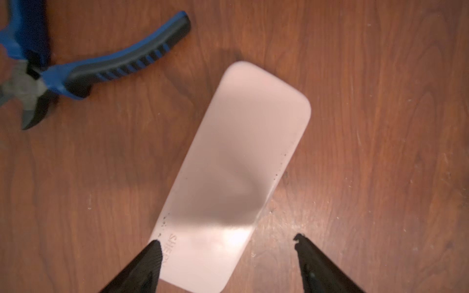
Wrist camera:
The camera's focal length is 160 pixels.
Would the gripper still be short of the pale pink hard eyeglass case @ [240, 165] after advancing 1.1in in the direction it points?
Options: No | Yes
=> Yes
